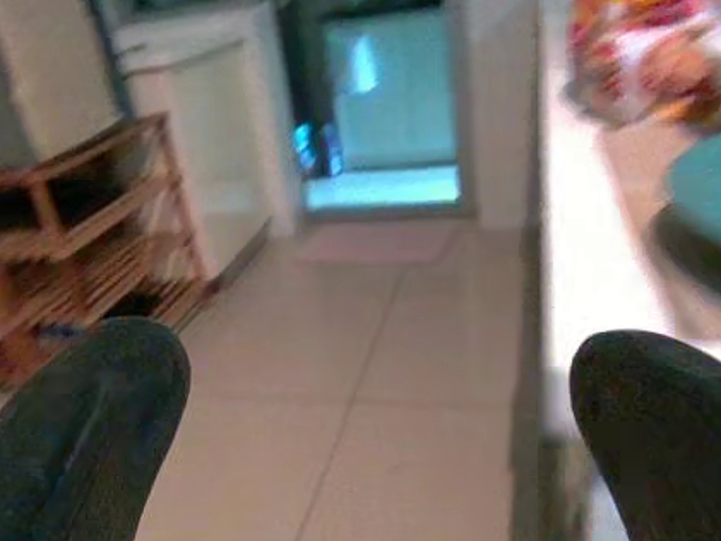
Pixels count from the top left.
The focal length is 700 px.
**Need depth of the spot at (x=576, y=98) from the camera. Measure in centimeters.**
61.9

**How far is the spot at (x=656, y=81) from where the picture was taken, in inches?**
20.8

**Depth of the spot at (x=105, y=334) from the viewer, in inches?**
3.4

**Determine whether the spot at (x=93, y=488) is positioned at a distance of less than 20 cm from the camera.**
yes

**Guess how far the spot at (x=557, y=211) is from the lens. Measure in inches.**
17.0

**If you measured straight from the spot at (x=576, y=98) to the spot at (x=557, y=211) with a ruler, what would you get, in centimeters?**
22.9

